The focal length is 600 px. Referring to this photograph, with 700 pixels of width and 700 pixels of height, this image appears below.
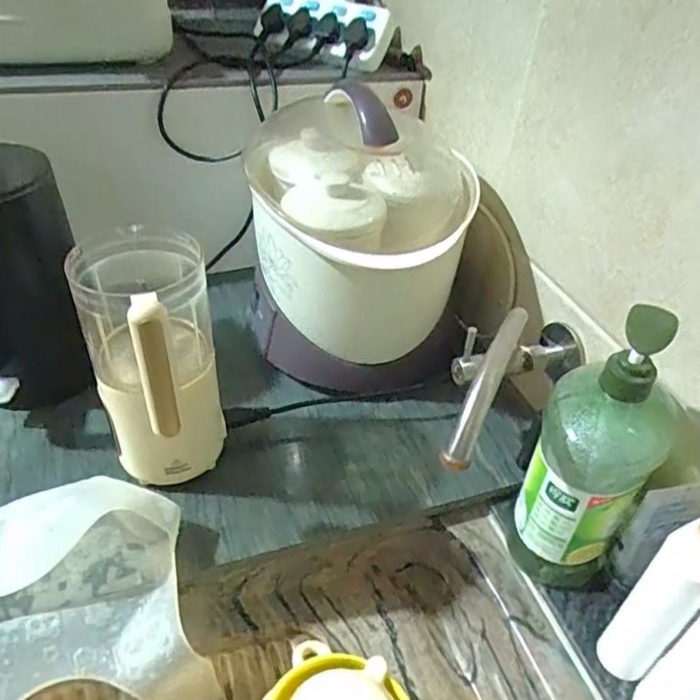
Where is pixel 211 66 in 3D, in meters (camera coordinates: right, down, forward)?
(-0.175, -0.358, 0.760)

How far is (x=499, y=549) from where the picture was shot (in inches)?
23.41

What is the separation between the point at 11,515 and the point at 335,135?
0.513m

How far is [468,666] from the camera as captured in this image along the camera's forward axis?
58.6cm

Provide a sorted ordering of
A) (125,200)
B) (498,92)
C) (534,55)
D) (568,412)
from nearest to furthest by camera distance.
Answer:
(568,412) → (534,55) → (498,92) → (125,200)

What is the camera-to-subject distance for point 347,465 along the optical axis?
0.640 meters

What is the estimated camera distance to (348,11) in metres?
0.768

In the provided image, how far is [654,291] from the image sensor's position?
1.669ft

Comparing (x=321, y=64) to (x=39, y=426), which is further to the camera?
(x=321, y=64)

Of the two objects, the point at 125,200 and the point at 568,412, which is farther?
the point at 125,200

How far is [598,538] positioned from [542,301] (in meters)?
0.265

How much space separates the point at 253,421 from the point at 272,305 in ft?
0.457

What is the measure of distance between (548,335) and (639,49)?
0.283m

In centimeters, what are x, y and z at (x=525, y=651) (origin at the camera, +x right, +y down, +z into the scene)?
(15.5, 26.6, 53.2)

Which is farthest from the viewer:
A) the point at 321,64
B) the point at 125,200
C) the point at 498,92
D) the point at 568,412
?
the point at 125,200

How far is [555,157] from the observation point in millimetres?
606

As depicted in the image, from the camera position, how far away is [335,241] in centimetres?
59.5

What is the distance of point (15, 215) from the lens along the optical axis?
55.4cm

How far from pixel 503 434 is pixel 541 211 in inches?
9.66

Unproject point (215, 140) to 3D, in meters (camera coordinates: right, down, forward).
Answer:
(-0.194, -0.301, 0.862)

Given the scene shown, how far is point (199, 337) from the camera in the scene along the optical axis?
56.1 centimetres

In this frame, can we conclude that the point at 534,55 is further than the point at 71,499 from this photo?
Yes

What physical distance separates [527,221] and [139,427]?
467 mm
